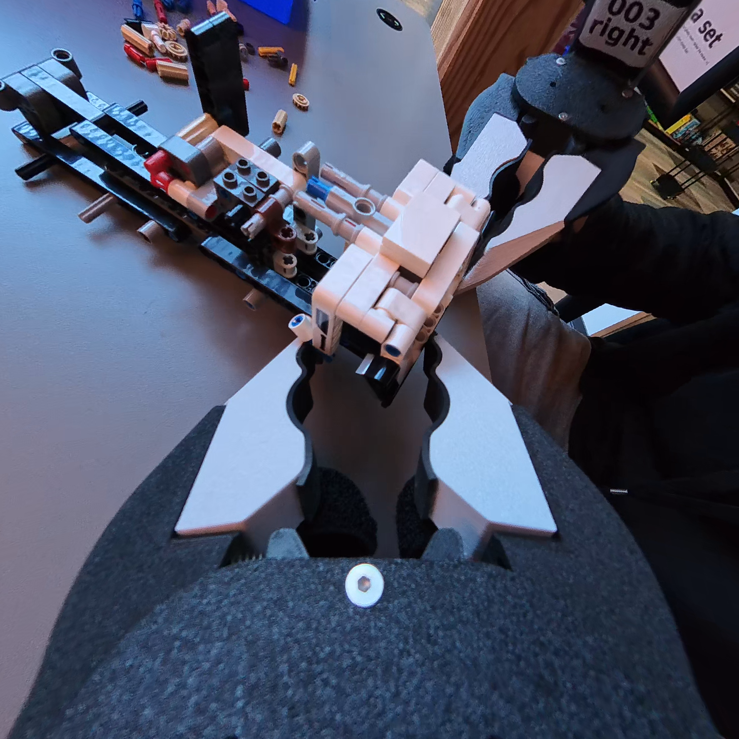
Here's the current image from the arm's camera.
Depth to the point at <514, 495>, please.
(A) 68 mm (B) 118 mm
Answer:
A
is the point at <16, 711> closer than 210 mm to the camera
(A) No (B) Yes
Answer:
B
Which one is more distant from the lens: the point at <300, 134> or the point at <499, 112>?
(A) the point at <300, 134> (B) the point at <499, 112>
Answer:
A
distance the point at <499, 112> and the point at <595, 116>
(A) 23 mm (B) 11 mm (C) 49 mm
Answer:
C
Of the point at <601, 229> and the point at <595, 116>, which has the smaller depth?
(A) the point at <595, 116> (B) the point at <601, 229>
Answer:
A
